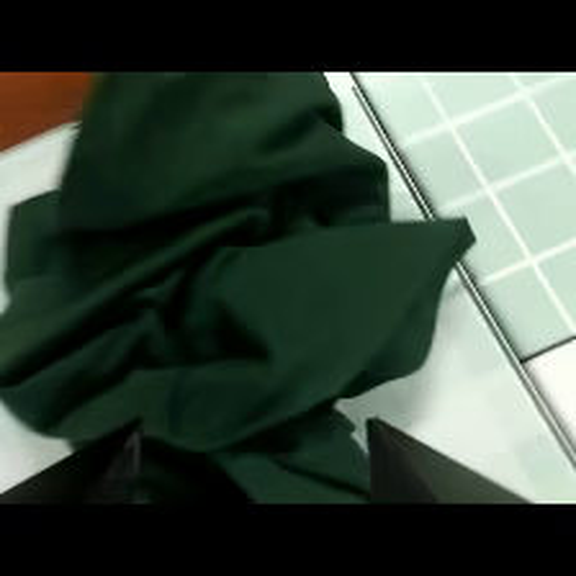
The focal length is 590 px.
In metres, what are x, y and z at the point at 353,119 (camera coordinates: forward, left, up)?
(0.382, -0.067, 0.131)

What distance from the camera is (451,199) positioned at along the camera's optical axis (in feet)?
1.186

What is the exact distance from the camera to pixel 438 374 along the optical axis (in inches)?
13.16

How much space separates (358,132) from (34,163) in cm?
21.2

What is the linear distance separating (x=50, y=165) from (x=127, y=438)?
270 mm

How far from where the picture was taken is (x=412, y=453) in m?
0.163

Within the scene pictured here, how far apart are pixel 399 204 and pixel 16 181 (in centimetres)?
24.7

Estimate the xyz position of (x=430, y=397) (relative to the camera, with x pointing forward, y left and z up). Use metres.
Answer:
(0.331, -0.102, -0.043)

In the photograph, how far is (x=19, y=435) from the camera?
0.341m

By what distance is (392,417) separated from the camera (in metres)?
0.329

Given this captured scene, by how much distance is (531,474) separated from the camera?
316mm

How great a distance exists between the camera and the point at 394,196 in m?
0.365

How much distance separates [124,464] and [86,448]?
0.52 inches

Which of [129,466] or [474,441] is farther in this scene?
[474,441]

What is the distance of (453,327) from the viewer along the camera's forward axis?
0.340 meters

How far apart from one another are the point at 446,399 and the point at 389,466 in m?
0.172

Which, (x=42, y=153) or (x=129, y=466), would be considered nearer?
(x=129, y=466)

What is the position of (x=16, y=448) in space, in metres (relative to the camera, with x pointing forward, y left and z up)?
(0.339, 0.134, -0.073)

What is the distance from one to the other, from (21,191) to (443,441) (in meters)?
0.302

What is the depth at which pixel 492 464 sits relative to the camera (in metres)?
0.319
